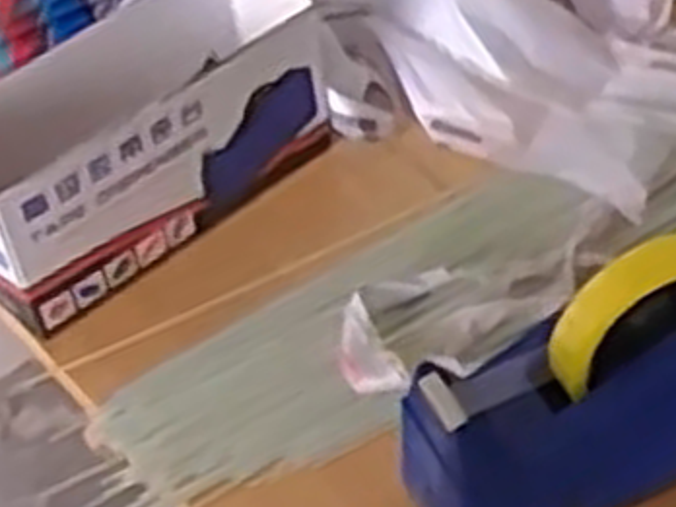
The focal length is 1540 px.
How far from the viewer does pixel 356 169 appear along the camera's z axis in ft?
2.991

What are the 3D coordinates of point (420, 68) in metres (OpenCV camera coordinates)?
(0.049, -0.109, 0.916)

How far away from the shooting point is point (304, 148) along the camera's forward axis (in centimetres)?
89.4

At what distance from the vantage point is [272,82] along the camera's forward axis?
0.854 m

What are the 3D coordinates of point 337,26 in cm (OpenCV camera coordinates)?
(0.0, -13.6, 93.1)

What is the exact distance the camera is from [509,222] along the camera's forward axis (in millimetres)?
842

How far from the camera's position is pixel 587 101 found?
887 millimetres

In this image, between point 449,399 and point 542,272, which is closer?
point 449,399

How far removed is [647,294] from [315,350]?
0.679 ft

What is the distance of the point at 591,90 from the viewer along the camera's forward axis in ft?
2.923

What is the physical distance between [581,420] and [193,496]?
0.201 m

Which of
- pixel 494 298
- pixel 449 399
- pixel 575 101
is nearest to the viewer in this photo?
pixel 449 399

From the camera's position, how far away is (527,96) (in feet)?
2.885

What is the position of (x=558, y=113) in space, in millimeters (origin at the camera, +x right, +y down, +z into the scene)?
(127, -80, 880)

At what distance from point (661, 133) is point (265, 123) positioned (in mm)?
223

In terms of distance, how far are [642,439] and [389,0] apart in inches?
13.88

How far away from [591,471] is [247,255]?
290mm

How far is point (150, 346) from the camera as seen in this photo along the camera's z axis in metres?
0.823

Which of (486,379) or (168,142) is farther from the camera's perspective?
(168,142)

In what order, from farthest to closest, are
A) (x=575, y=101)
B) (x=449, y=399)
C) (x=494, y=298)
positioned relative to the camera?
(x=575, y=101)
(x=494, y=298)
(x=449, y=399)

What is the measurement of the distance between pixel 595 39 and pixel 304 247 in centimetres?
21.0

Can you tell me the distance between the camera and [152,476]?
2.470 ft

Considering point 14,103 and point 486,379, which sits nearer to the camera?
point 486,379
